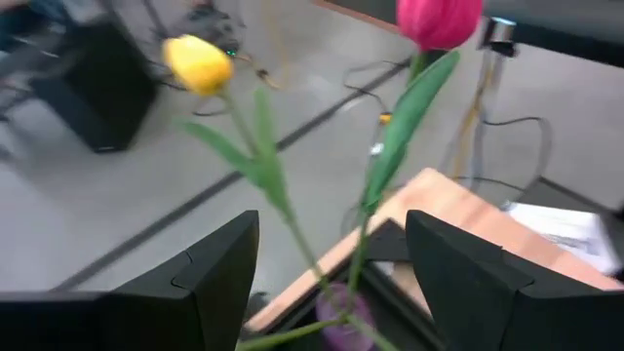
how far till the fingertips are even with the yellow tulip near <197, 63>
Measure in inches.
4.9 in forward.
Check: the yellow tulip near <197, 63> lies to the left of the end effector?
yes
